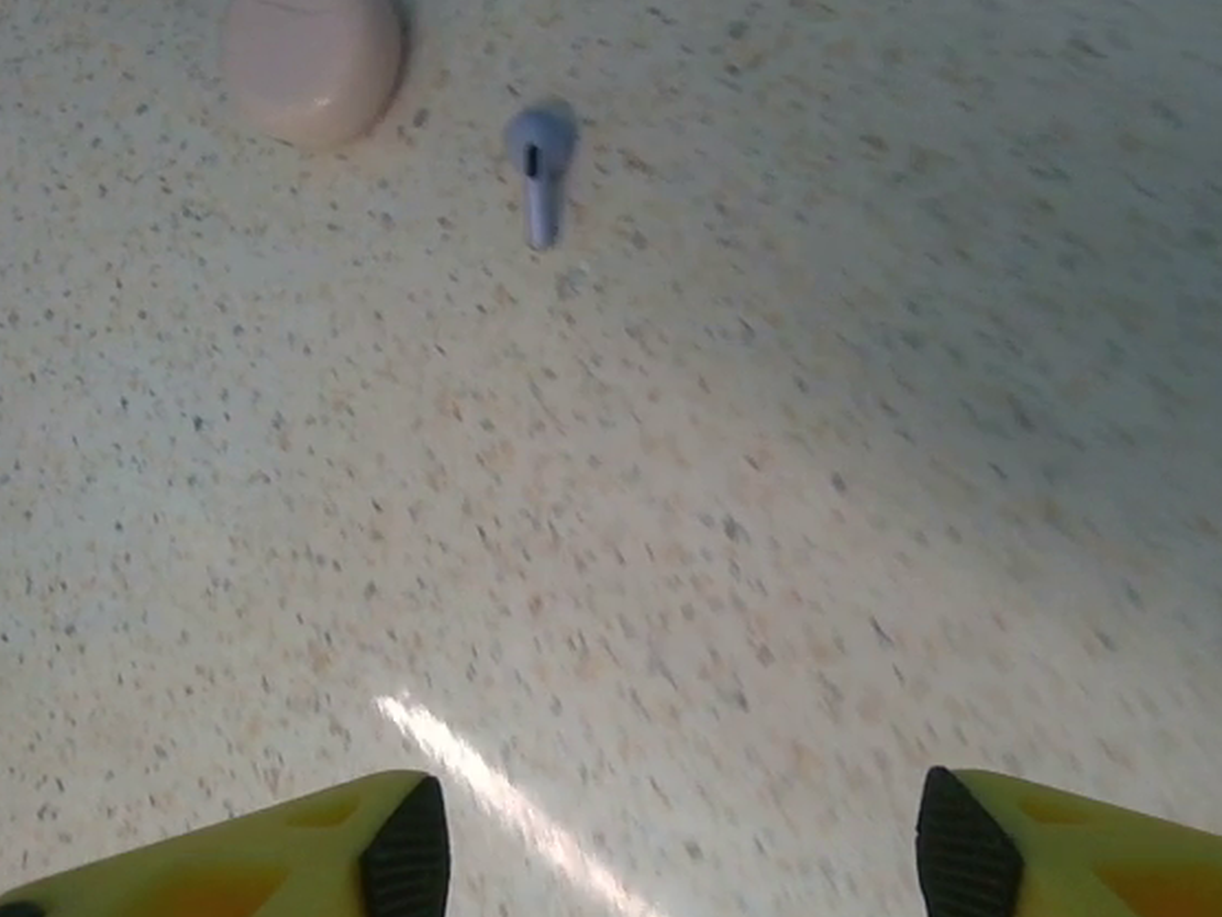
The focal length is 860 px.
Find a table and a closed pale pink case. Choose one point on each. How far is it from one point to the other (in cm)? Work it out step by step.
Table: at (952, 396), depth ≈ 18.6 cm
Closed pale pink case: at (310, 45), depth ≈ 21.3 cm
Offset across the image ≈ 17.6 cm
Depth offset = 21.3 - 18.6 = 2.7 cm
Distance = sqrt(offset across the image^2 + depth offset^2) = sqrt(17.6^2 + 2.7^2) = 17.8 cm
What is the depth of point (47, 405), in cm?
25.8
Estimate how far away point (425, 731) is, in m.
0.218
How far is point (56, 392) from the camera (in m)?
0.257
